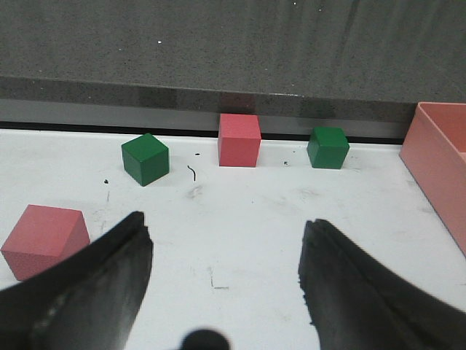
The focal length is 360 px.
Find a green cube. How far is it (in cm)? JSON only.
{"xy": [146, 162], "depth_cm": 49.4}
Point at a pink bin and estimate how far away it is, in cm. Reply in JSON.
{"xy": [432, 153], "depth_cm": 53.8}
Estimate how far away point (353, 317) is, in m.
0.083
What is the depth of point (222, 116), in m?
0.563
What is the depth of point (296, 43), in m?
0.714
